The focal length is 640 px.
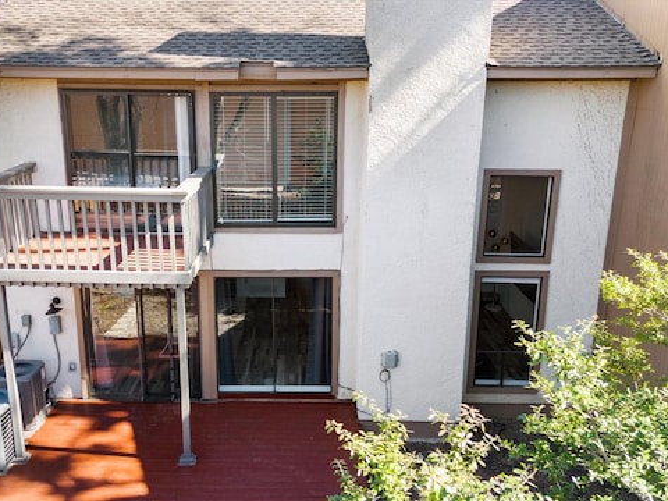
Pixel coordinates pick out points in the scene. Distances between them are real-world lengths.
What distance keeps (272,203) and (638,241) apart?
5.00 meters

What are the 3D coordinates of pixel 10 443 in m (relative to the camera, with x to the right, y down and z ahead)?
(-4.19, 2.50, 8.10)

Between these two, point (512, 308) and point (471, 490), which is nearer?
point (471, 490)

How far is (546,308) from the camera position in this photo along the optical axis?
31.8 ft

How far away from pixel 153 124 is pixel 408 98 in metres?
3.50

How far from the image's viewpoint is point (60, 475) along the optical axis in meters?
7.96

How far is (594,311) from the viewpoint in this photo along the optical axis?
9803 mm

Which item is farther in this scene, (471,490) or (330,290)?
(330,290)

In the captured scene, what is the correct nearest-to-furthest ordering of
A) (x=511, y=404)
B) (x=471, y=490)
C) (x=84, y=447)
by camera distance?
(x=471, y=490), (x=84, y=447), (x=511, y=404)

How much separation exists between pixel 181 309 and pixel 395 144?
11.3 feet

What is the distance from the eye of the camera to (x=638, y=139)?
8.92m

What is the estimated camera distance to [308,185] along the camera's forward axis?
30.1ft

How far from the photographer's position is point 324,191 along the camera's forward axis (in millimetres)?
9214

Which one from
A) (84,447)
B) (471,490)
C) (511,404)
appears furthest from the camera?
(511,404)

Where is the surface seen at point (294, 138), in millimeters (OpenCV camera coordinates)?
(-559, -1566, 8990)

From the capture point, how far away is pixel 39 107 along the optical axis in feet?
28.2

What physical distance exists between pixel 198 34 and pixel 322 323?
4666mm

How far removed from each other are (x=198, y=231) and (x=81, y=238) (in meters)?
1.88

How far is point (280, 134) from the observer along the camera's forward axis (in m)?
8.95

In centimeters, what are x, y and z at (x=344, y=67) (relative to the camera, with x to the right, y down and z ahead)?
(13, -234, 828)

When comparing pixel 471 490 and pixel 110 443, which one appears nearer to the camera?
pixel 471 490

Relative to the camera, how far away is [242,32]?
947 centimetres

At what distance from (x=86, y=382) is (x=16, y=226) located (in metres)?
3.00
